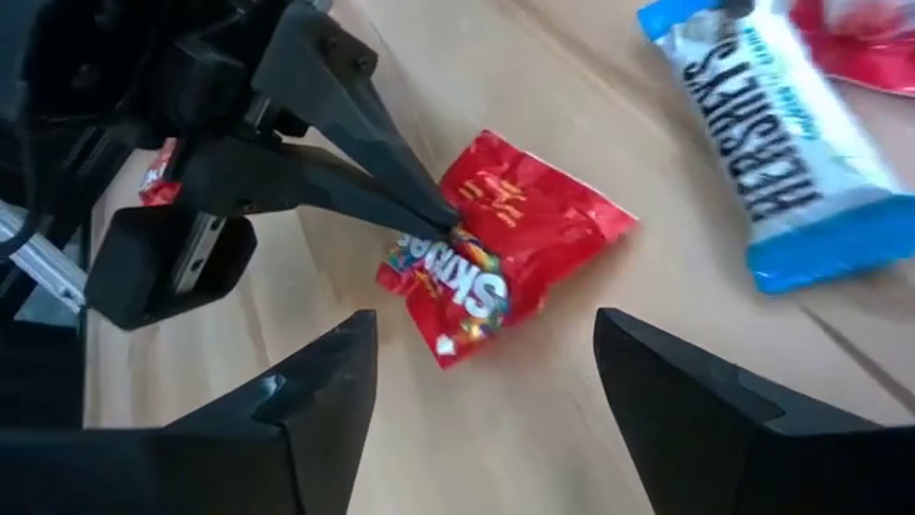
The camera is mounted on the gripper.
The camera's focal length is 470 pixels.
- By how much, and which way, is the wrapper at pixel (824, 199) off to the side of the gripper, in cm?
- Best guess: 7.2cm to the right.
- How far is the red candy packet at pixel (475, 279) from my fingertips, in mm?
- Distance is 36mm.
